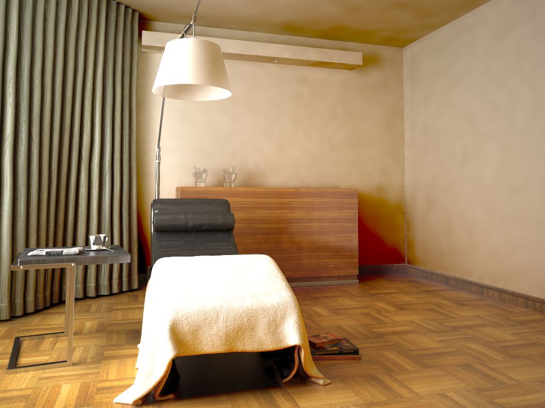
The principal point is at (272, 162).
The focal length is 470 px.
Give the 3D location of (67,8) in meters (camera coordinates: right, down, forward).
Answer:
(-1.57, -1.18, 3.61)

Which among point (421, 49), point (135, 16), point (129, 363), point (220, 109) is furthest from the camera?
point (421, 49)

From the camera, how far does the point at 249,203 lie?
164 inches

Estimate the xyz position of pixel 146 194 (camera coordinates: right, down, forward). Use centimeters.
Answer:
(-117, 30, 436)

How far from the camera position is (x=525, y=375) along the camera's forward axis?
86.1 inches

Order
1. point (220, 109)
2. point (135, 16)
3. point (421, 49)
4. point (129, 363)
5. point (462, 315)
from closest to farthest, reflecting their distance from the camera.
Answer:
point (129, 363), point (462, 315), point (135, 16), point (220, 109), point (421, 49)

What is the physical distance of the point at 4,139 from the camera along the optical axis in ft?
10.2

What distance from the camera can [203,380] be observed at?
2.10 metres

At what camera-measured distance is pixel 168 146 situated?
4441 millimetres

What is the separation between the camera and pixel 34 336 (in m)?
2.68

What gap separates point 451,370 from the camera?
7.35 ft

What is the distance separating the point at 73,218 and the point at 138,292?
854 mm

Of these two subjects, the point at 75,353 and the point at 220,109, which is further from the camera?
the point at 220,109

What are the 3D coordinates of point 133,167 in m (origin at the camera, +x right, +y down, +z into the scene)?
(-1.22, 0.05, 4.11)

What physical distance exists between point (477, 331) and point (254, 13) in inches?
122

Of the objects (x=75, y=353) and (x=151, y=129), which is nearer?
(x=75, y=353)

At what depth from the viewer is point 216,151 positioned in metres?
4.56

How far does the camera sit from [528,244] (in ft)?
11.5

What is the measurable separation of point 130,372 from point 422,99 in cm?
383

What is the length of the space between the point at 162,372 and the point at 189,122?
9.67 ft

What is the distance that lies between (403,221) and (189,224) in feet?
8.89

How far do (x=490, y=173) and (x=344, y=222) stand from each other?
133cm

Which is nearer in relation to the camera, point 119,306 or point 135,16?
point 119,306
